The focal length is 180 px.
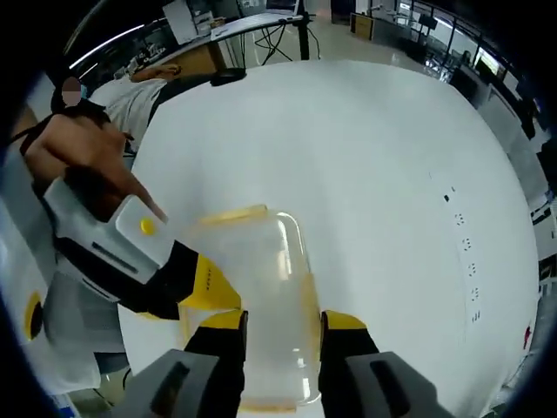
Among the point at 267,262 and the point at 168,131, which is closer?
the point at 267,262

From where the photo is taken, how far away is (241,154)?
0.871 ft

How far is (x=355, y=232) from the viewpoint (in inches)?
8.15

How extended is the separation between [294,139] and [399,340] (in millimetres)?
320

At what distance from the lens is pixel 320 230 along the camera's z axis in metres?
0.213

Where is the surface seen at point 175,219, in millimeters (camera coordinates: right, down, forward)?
(-156, -5, 244)

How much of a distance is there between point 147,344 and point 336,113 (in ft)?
1.652

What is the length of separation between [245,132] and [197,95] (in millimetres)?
266

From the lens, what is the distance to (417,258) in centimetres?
18.4

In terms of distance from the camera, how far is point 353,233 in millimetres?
207

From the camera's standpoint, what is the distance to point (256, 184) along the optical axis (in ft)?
0.798

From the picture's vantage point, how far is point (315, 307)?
0.608 feet

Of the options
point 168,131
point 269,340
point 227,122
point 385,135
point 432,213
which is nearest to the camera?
point 269,340

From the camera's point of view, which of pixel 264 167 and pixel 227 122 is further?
pixel 227 122

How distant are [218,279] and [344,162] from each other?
22.7 cm

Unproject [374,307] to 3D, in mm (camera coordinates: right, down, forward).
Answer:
(110, 98, 175)

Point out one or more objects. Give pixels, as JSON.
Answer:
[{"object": "yellow latch", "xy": [233, 212]}, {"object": "person", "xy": [139, 86]}]

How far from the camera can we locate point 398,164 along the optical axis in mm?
230
